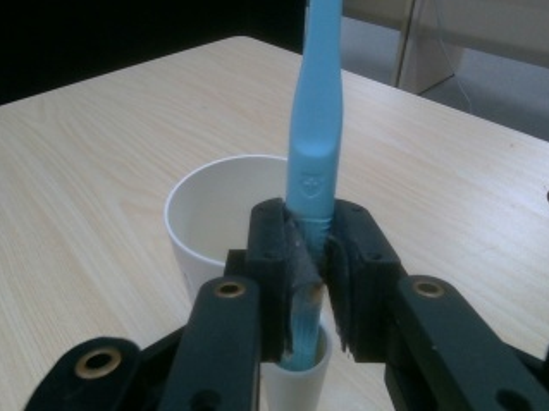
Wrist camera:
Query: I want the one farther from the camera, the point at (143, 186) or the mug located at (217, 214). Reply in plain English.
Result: The point at (143, 186) sits farther back.
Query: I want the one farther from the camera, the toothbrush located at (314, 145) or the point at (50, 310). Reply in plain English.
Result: The point at (50, 310) sits farther back.
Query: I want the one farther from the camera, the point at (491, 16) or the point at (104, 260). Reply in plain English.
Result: The point at (491, 16) sits farther back.
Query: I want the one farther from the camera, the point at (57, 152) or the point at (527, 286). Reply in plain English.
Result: The point at (57, 152) sits farther back.
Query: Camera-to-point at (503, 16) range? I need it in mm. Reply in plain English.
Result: It's roughly 1122 millimetres from the lens.
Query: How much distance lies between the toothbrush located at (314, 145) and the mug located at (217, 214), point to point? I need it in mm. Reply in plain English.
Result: approx 115 millimetres
